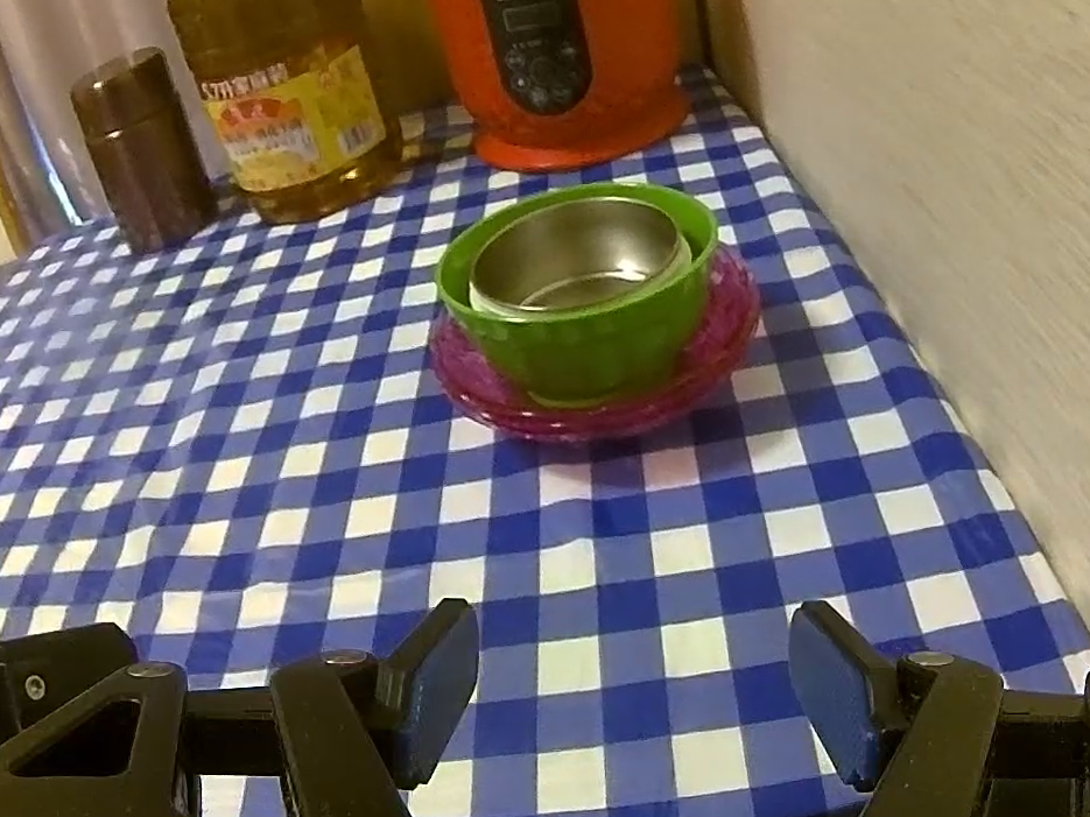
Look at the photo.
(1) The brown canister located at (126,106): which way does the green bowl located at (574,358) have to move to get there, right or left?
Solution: Left.
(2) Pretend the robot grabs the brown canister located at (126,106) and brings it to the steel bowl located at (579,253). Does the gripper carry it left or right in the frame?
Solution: Right.
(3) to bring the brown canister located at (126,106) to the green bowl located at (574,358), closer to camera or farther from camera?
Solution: Closer.
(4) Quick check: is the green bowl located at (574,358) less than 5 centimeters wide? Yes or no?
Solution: No.
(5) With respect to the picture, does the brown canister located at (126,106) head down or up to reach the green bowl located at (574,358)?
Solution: Down.
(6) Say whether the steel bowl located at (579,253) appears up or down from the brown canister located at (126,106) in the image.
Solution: Down.
